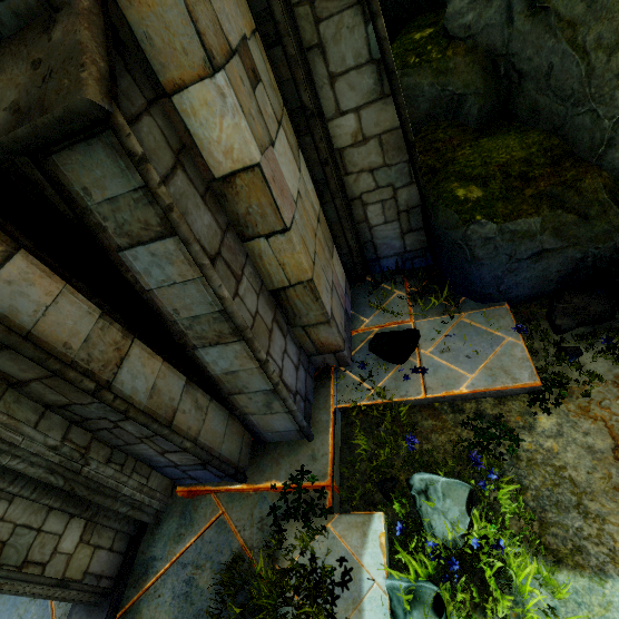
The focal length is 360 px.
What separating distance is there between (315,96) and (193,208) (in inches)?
88.3

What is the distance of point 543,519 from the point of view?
307cm

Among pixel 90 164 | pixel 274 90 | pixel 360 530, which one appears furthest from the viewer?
pixel 274 90

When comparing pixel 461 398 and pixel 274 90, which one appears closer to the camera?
pixel 274 90

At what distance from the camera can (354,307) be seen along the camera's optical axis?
5.35 meters

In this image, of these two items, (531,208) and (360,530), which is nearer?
(360,530)

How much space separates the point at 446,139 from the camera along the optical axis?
5188mm

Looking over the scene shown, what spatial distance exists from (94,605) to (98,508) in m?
0.94

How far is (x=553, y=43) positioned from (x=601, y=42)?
1.88ft

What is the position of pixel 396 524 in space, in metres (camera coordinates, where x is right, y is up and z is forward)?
(0.85, -2.10, 3.40)

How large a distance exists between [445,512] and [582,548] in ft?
3.44

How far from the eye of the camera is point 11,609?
3869 millimetres

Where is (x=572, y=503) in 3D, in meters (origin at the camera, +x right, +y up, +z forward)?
(2.30, -1.70, 3.08)

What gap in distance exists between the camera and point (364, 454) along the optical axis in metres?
3.90

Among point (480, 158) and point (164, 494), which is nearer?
point (164, 494)

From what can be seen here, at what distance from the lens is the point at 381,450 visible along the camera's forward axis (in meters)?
3.82

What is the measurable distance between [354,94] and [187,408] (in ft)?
12.3

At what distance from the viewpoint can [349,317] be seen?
16.8 feet

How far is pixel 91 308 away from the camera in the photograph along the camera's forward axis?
9.41 ft

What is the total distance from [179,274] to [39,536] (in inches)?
104

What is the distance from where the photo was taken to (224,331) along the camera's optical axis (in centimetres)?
309

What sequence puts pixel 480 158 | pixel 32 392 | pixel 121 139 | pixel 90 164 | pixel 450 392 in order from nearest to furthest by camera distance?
1. pixel 121 139
2. pixel 90 164
3. pixel 32 392
4. pixel 450 392
5. pixel 480 158

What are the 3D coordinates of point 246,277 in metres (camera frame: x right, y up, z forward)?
(-0.59, 0.29, 3.34)
